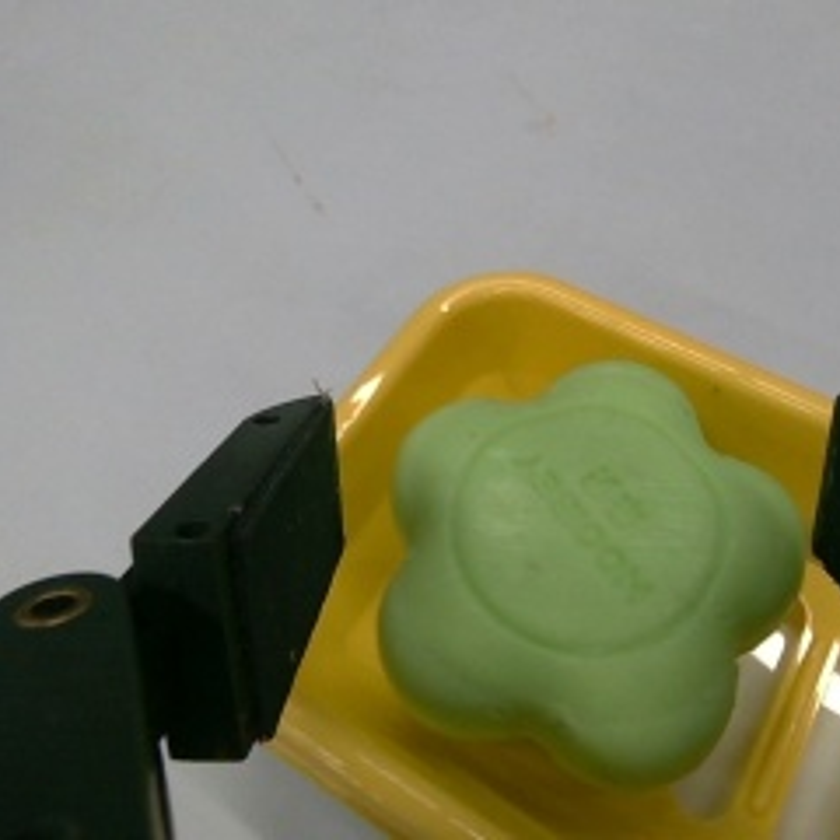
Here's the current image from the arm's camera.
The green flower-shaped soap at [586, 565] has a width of 0.057 m.
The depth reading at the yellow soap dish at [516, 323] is 0.148 m.
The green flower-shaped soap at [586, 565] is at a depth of 0.104 m.
